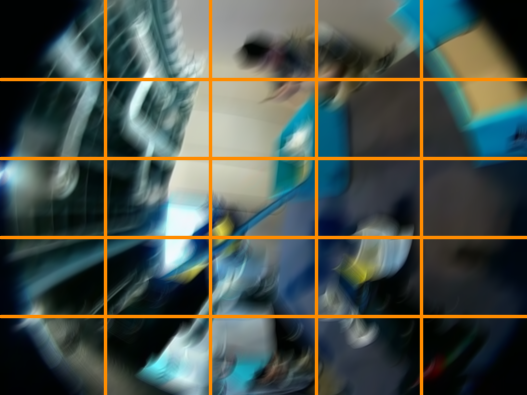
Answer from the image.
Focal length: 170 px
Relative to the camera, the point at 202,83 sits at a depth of 198.4 centimetres.
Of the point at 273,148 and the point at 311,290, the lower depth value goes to the point at 311,290.
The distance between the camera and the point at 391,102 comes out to 32.6 centimetres.
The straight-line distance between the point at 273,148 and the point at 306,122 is 185.3 centimetres.
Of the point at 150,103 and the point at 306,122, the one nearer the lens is the point at 306,122.
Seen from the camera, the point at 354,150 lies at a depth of 48.5 centimetres.
